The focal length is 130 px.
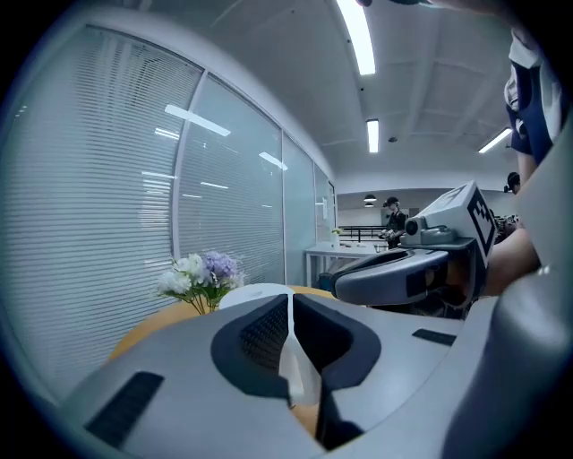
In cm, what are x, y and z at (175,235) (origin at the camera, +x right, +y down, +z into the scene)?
(-58.3, 3.3, 59.1)

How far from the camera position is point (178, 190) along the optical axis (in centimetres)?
58.9

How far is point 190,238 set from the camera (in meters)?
0.66

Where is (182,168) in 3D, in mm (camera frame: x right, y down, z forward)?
(-570, -326, 590)

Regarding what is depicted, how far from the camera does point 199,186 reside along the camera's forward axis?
0.69 meters

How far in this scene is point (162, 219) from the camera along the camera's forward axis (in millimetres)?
527

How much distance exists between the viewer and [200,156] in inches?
26.70

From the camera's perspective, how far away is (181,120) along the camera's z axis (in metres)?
0.52

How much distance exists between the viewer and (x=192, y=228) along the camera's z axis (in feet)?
2.22

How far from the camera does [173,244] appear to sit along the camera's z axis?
578 mm

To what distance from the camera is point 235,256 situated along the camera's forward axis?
94.2cm

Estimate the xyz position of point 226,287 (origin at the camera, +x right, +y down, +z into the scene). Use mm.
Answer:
(-147, 142, 298)
